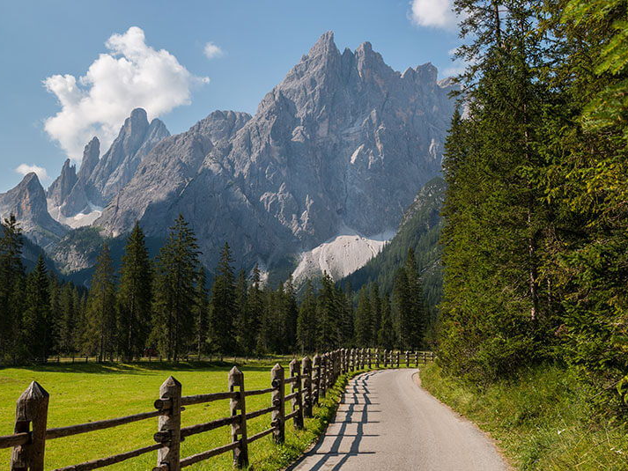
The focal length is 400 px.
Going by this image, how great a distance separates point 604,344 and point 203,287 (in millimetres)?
57703

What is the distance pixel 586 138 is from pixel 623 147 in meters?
1.31

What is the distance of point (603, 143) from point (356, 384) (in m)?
21.1

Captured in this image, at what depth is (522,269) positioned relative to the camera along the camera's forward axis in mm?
13476

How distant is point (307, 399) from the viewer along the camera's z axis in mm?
14468

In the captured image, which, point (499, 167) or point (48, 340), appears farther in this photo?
point (48, 340)

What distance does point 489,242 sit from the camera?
47.6ft

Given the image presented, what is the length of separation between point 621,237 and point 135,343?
178 ft

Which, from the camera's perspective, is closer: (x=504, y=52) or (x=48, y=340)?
(x=504, y=52)

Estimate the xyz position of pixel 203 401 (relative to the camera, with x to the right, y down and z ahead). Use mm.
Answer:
(-2136, 3178, 7620)

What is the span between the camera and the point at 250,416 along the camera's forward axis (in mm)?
9599

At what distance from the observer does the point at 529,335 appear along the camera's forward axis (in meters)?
13.0

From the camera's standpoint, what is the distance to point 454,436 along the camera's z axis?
11.3 metres

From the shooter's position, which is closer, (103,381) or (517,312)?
(517,312)

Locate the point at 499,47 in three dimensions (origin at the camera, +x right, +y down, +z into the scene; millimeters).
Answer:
(7134, -7220, 15708)

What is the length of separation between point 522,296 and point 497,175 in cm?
423

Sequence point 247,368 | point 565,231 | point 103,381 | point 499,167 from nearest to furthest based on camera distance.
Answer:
point 565,231 → point 499,167 → point 103,381 → point 247,368

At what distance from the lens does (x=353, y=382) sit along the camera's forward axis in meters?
27.1

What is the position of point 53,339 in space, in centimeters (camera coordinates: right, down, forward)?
(-4397, 1753, 6605)

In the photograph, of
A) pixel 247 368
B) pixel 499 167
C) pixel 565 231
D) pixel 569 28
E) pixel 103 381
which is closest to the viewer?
pixel 569 28

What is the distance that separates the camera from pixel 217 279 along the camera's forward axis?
211 ft

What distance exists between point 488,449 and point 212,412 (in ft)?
39.1

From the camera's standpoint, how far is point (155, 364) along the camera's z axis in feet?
155
